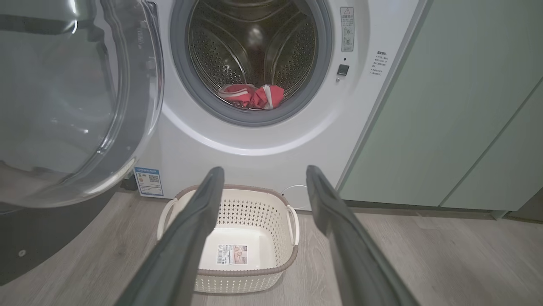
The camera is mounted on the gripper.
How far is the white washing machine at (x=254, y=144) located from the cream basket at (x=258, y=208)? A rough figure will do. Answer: Between the white washing machine at (x=254, y=144) and the cream basket at (x=258, y=208), the distance is 20 cm.
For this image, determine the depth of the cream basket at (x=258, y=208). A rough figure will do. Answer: The distance between the camera and the cream basket at (x=258, y=208) comes out to 64 cm.
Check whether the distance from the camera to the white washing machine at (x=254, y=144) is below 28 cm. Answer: nope
